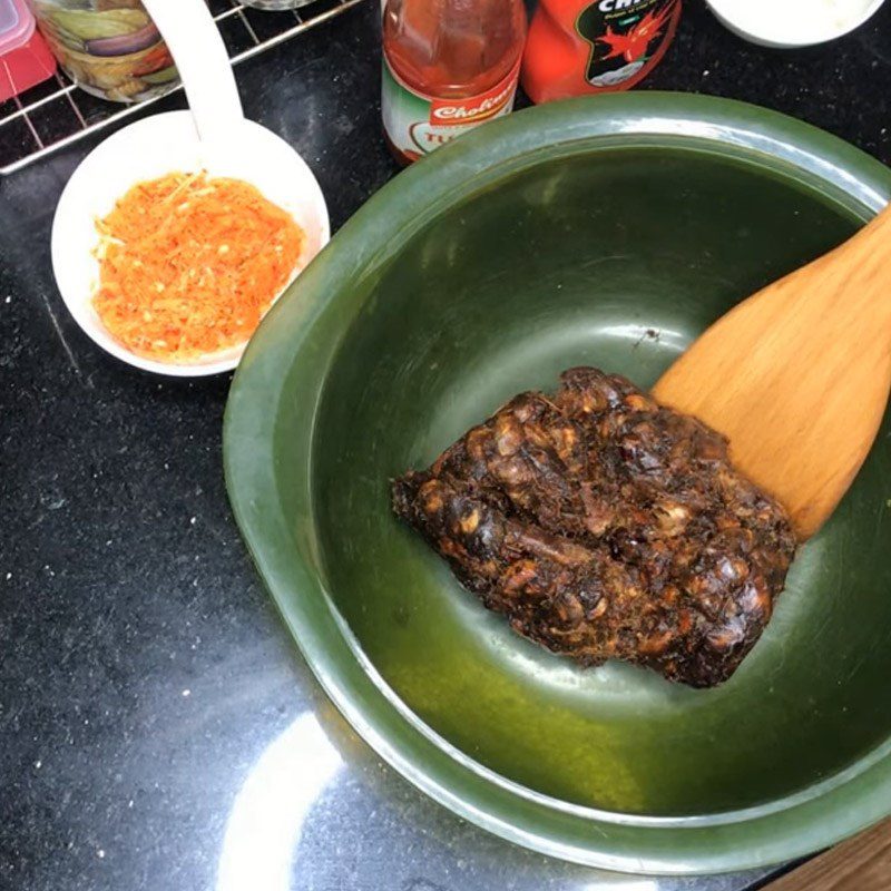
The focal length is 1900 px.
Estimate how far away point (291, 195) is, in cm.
82.5
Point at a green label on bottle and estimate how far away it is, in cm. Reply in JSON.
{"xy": [436, 114], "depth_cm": 79.1}
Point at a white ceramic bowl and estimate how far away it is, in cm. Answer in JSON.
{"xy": [153, 163], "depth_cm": 82.0}
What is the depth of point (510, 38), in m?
0.782
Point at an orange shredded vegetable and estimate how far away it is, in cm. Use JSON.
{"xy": [192, 265], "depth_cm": 81.1}
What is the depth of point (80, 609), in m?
0.815
